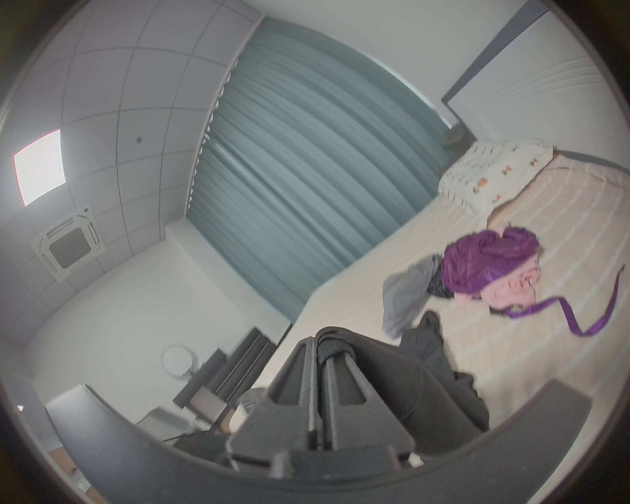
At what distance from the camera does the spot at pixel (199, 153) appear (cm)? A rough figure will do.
The spot at pixel (199, 153) lies at roughly 196 centimeters from the camera.
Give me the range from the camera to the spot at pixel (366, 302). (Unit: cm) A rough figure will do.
The spot at pixel (366, 302) is at a depth of 81 centimeters.
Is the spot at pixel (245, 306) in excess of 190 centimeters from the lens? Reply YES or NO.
YES
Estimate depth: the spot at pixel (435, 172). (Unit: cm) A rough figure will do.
In camera coordinates, the spot at pixel (435, 172) has a depth of 120 centimeters.
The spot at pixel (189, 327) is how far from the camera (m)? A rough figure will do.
The spot at pixel (189, 327) lies at roughly 2.17 meters from the camera.
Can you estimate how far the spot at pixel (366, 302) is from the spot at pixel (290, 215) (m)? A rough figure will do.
Between the spot at pixel (290, 215) and the spot at pixel (366, 302), the distance is 1.39 meters.
